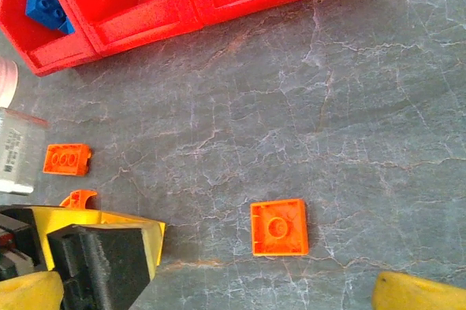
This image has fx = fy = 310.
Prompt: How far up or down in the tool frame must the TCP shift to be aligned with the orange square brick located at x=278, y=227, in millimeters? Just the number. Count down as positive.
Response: 39

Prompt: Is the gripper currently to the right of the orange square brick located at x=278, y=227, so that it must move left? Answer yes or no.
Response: no

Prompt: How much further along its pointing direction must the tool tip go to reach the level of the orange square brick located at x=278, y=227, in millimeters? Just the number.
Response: 83

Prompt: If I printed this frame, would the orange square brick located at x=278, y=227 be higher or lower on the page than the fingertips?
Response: higher

